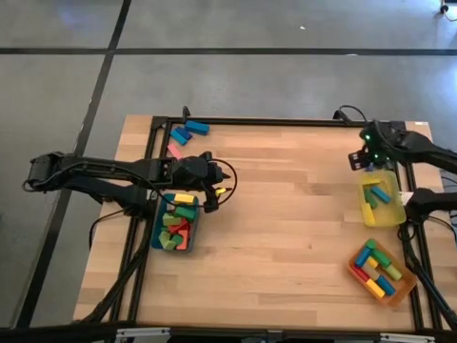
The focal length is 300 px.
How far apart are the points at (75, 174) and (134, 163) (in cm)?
13.0
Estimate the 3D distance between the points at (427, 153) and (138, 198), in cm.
81.6
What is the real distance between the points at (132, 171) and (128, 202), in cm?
18.2
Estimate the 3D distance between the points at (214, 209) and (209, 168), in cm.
11.7
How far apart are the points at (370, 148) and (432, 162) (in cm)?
20.4
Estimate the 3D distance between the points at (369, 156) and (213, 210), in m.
0.505
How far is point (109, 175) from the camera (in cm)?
73.7
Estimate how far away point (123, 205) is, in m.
0.903
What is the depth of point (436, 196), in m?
0.882
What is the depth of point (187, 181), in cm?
78.5
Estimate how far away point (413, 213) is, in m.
0.934
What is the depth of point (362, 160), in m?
0.941
